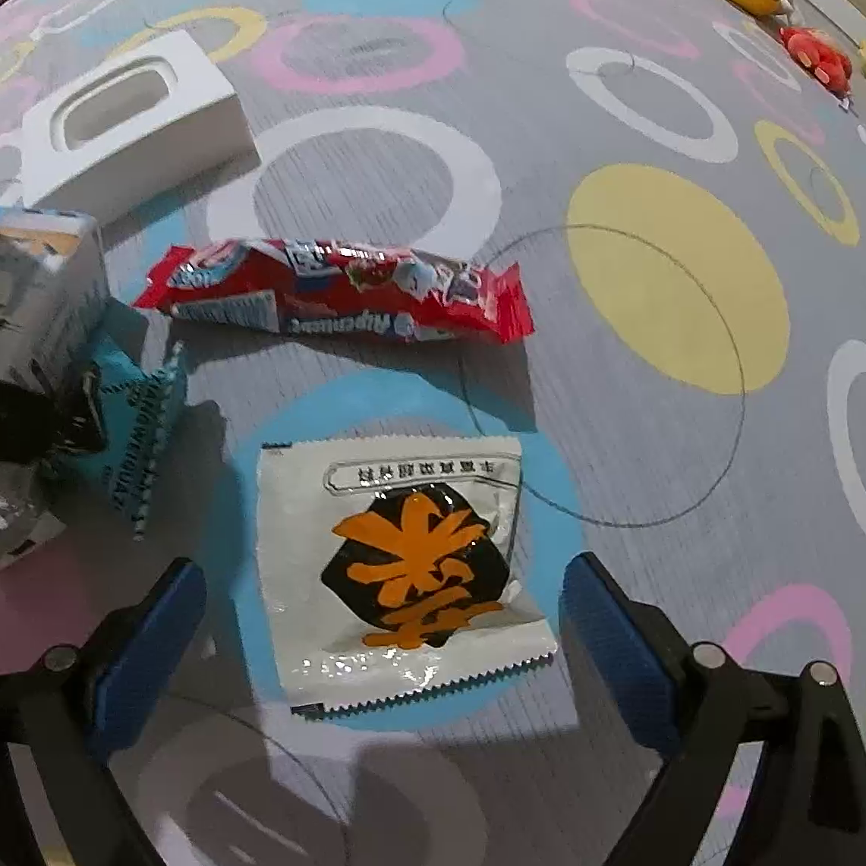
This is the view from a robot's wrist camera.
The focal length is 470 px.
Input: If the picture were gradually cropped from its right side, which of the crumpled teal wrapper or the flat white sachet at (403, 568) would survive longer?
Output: the crumpled teal wrapper
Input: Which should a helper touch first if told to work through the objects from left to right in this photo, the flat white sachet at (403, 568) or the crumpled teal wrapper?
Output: the crumpled teal wrapper
